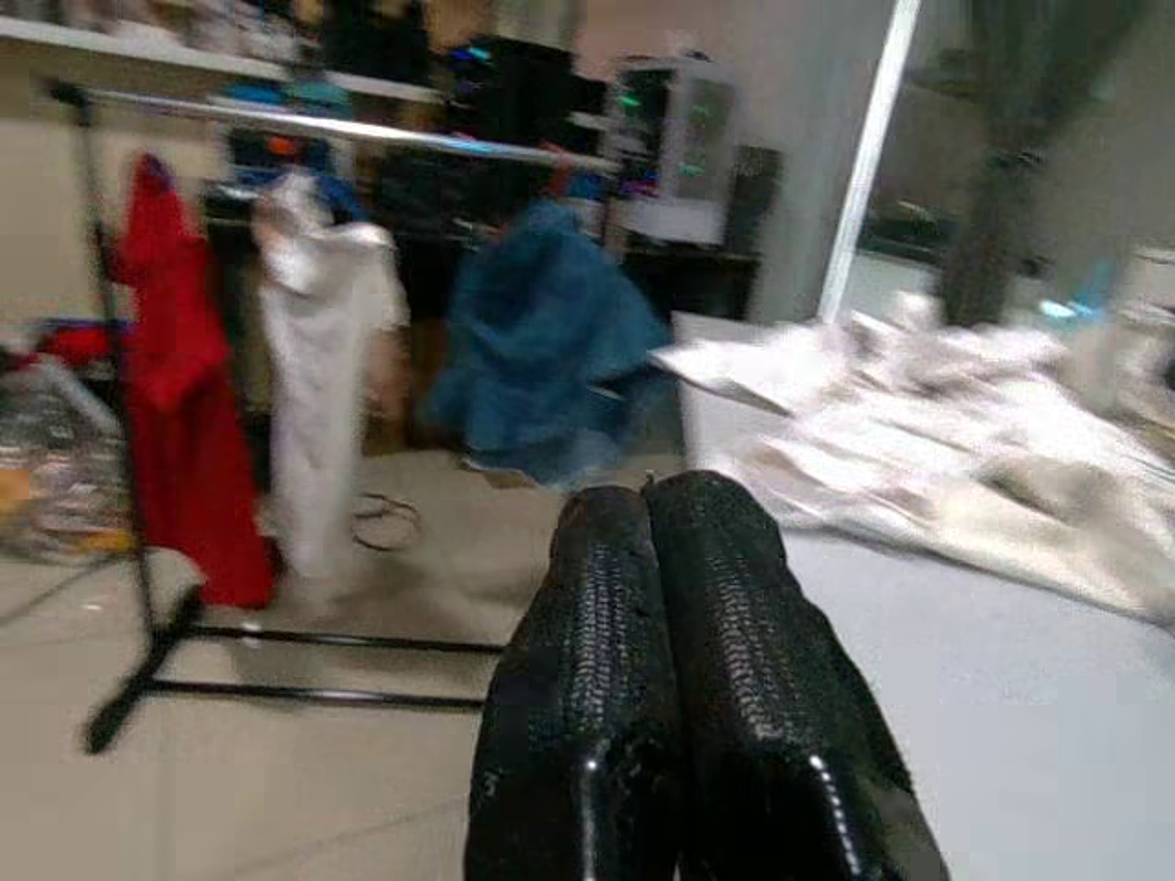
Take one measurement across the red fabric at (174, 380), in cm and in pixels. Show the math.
True size ≈ 59.0 cm
Edges: (134, 177), (218, 602)
Size in pixels = √((218 - 134)² + (602 - 177)²) = 433 px
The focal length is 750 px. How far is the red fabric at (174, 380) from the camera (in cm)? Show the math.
Depth = focal length × true size / size in pixels = 750 × 59.0 / 433 = 102.2 cm
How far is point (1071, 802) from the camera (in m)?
0.300
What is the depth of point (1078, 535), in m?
0.507
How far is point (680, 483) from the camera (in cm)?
9.3
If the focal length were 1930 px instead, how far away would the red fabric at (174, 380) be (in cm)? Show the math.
Depth = focal length × true size / size in pixels = 1930 × 59.0 / 433 = 263.0 cm
